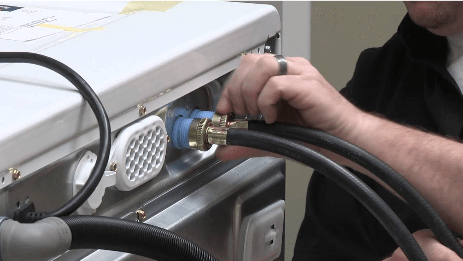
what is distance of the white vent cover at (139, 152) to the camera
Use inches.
~29.1 inches.
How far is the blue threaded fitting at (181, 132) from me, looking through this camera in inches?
~31.1 inches.
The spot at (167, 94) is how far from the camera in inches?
~30.0 inches.
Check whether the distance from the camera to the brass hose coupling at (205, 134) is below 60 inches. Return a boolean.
True
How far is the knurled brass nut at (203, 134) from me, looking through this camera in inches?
~31.0 inches.
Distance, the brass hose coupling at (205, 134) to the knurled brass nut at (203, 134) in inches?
~0.2 inches.
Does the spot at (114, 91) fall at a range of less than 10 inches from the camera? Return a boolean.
False
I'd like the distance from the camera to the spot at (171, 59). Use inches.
~29.7 inches.
